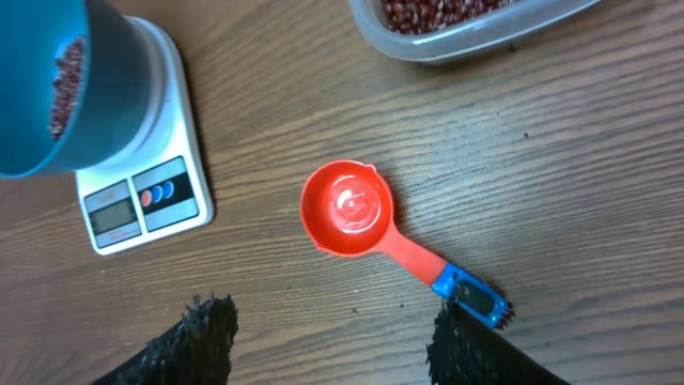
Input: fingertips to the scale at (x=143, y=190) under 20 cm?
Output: no
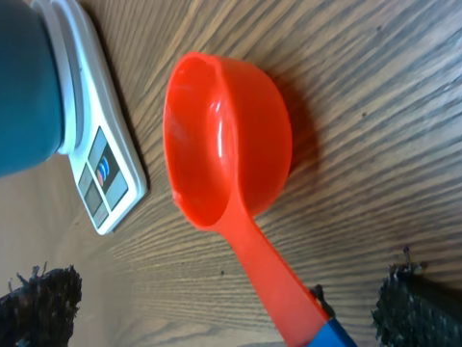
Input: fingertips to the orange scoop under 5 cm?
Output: no
